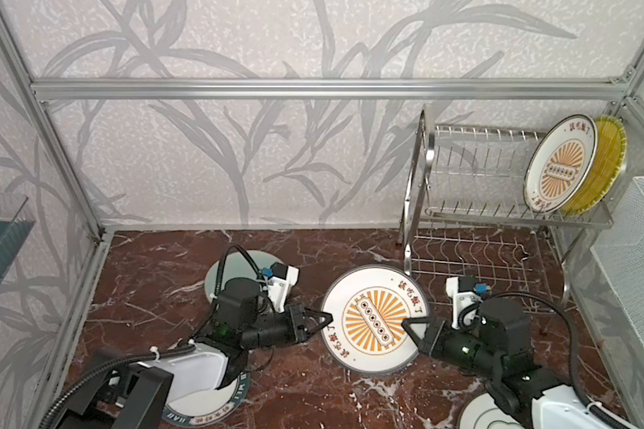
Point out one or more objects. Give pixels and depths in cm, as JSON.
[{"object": "yellow grid plate", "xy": [612, 142], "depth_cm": 80.7}, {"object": "aluminium cage frame", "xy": [41, 90], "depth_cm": 96.1}]
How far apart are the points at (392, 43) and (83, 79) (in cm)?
61.8
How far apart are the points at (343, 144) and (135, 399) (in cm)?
78.4
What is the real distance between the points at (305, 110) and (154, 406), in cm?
74.2
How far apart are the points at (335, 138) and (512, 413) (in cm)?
69.5
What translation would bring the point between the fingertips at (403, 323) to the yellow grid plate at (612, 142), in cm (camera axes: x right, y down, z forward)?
34.2, -31.0, -4.7
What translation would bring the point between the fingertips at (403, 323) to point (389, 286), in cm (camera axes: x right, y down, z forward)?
-2.1, -6.5, 2.1
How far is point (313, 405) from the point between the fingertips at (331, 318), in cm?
18.6
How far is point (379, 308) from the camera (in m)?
0.869
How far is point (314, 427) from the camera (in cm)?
91.1
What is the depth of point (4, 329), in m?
0.921
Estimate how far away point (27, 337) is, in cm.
99.8
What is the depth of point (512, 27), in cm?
90.4
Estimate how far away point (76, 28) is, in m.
0.889
